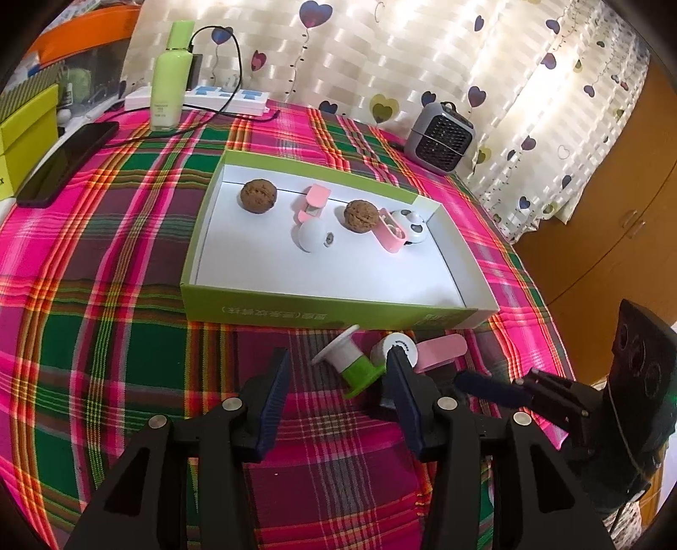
<question>The open box at pixel (329,307) — depth? In centimetres, please. Answer in JSON.</question>
<answer>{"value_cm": 14}</answer>
<question>Find the depth of the spot at pixel (312,152). In centimetres, please. Answer in JSON.</question>
<answer>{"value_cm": 30}</answer>
<question>Let me know the depth of the spot at pixel (314,316). In centimetres, please. Answer in JSON.</question>
<answer>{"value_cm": 15}</answer>
<question>Does the spot at pixel (251,125) or the spot at pixel (269,256) sit farther from the camera? Answer in JSON.</question>
<answer>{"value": "spot at pixel (251,125)"}</answer>
<question>Please tell me the depth of the spot at pixel (502,194) as seen from the camera. In centimetres, please. Answer in JSON.</question>
<answer>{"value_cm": 80}</answer>
